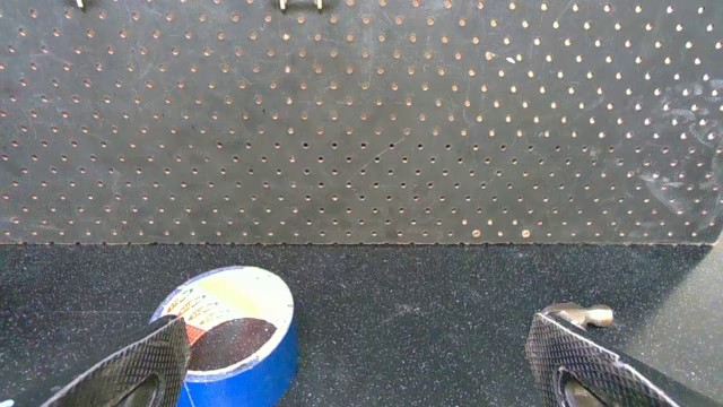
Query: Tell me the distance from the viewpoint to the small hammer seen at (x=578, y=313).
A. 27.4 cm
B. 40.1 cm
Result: A. 27.4 cm
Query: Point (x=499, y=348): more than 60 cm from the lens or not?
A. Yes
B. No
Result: B. No
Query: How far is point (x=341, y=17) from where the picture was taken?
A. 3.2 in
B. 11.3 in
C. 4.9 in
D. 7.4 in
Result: B. 11.3 in
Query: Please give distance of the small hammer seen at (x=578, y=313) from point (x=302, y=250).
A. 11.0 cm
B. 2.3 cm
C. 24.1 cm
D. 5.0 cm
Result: C. 24.1 cm
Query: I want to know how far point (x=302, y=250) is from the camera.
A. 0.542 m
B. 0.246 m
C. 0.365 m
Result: C. 0.365 m
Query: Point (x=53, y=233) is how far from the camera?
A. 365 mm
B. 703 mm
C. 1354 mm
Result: A. 365 mm
